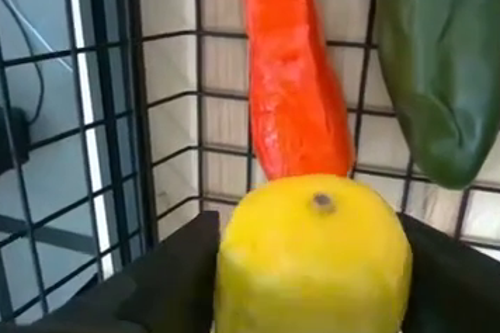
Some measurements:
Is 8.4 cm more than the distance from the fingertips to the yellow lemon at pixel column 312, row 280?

Yes.

